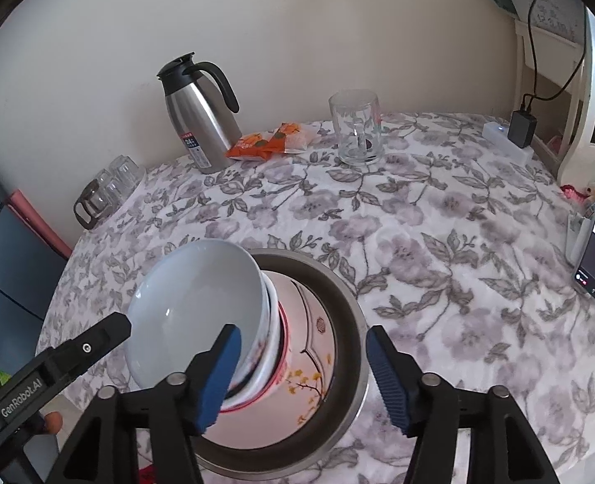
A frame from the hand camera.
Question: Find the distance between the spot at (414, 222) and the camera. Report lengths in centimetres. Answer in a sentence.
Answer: It's roughly 31.6 cm from the lens.

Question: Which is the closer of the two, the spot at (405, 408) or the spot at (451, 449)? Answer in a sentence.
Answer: Pretty sure it's the spot at (451, 449).

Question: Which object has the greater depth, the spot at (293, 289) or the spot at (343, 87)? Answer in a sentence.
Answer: The spot at (343, 87) is the more distant one.

